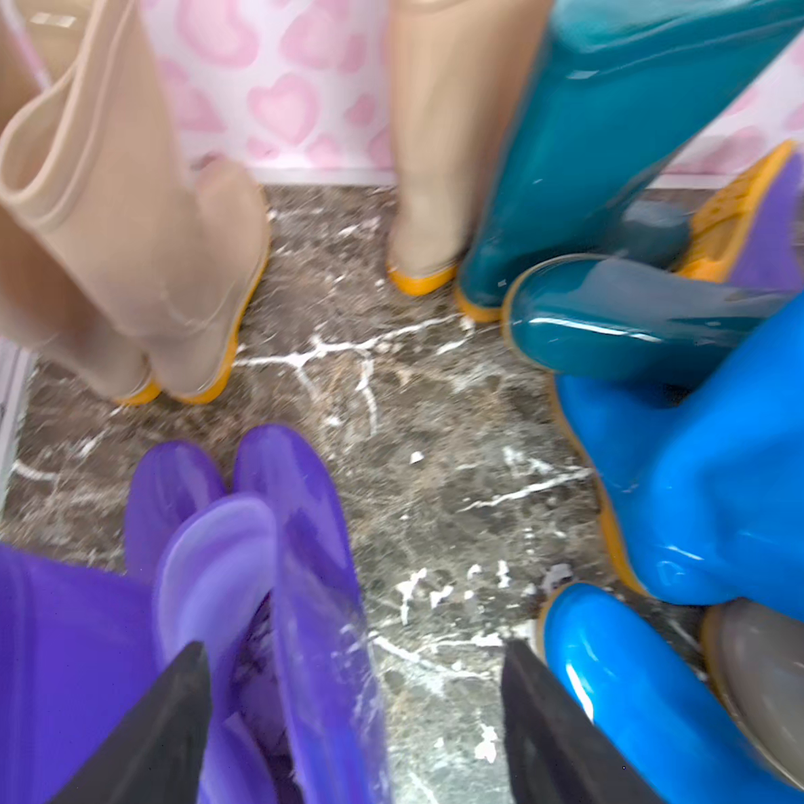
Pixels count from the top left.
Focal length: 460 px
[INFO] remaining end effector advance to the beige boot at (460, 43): 240 mm
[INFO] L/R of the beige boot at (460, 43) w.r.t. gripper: right
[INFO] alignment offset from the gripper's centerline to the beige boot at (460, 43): 58 mm right, then 141 mm up
